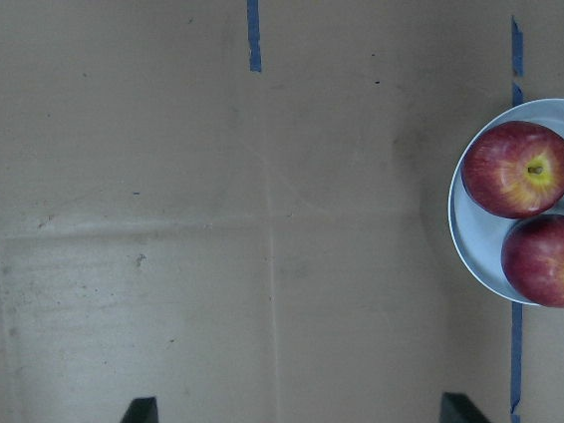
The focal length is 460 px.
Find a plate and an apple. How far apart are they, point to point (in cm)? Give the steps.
Plate: pixel (477, 231), depth: about 42.2 cm
Apple: pixel (517, 164), depth: about 35.4 cm
Gap across the image: about 5.1 cm
Depth gap = 42.2 - 35.4 = 6.8 cm
Total distance = sqrt(gap across the image^2 + depth gap^2) = sqrt(5.1^2 + 6.8^2) = 8.5 cm
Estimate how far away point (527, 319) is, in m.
0.439
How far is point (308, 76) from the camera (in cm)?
41.1
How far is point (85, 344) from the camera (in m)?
0.434
